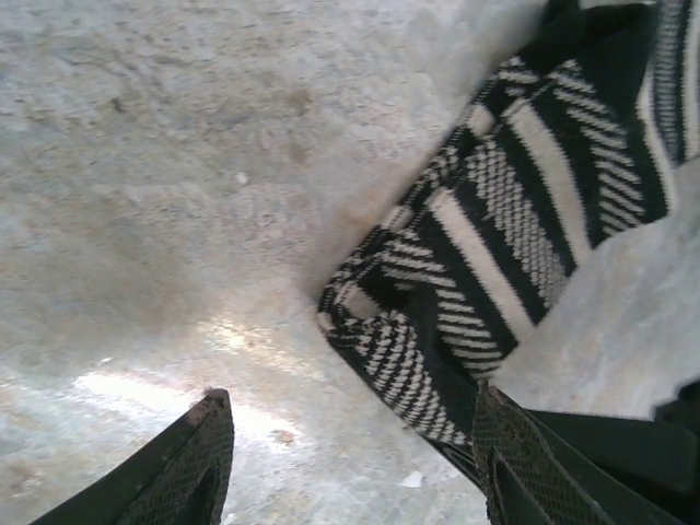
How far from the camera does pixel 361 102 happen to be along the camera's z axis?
0.122 metres

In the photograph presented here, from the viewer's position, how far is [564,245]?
0.175 m

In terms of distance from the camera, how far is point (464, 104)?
140 millimetres

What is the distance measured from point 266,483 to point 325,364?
46 millimetres

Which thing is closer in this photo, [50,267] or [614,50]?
[50,267]

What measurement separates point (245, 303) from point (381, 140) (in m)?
0.062

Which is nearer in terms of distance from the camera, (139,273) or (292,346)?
(139,273)

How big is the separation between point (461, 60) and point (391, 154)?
38 mm

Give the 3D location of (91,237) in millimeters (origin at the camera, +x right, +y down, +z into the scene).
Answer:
(-60, -6, 99)

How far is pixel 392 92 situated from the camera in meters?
0.126

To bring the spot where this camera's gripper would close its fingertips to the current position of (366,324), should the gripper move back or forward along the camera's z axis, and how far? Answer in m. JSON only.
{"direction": "forward", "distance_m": 0.019}

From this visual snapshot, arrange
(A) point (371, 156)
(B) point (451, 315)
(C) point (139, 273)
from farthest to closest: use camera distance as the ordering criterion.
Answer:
(B) point (451, 315) → (A) point (371, 156) → (C) point (139, 273)

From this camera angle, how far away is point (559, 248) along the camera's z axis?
0.173 meters

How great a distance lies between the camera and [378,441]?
0.164 m

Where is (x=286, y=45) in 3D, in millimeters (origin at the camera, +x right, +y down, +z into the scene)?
(-16, -56, 108)

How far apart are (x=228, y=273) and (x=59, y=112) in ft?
0.173

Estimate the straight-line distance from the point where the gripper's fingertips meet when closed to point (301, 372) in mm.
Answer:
46

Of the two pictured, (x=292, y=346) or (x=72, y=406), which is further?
(x=292, y=346)

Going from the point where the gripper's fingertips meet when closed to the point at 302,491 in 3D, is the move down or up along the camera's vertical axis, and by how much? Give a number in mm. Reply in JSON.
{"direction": "down", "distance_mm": 48}

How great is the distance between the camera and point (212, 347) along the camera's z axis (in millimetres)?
121

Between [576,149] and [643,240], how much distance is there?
0.099 m

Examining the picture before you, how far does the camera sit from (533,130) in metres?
0.147

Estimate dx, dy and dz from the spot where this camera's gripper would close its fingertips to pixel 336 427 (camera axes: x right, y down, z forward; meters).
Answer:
(-0.006, 0.025, 0.056)

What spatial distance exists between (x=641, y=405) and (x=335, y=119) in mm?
279

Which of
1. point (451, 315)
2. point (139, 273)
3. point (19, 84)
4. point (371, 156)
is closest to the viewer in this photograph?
point (19, 84)

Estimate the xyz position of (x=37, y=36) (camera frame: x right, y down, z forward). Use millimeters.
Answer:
(-62, -46, 85)

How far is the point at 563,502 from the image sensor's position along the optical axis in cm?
5.7
